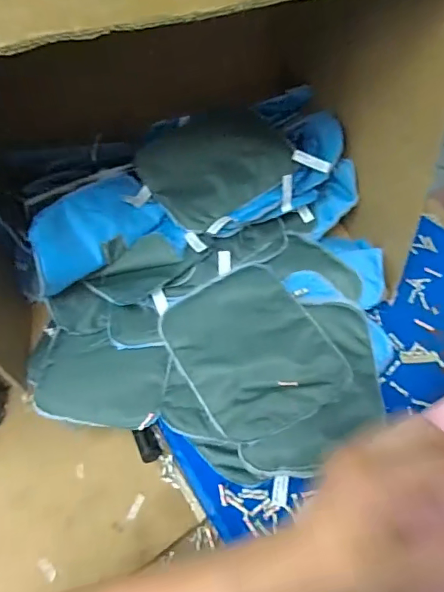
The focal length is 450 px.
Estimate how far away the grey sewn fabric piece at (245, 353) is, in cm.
57.9
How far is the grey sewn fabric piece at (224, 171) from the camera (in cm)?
71.8
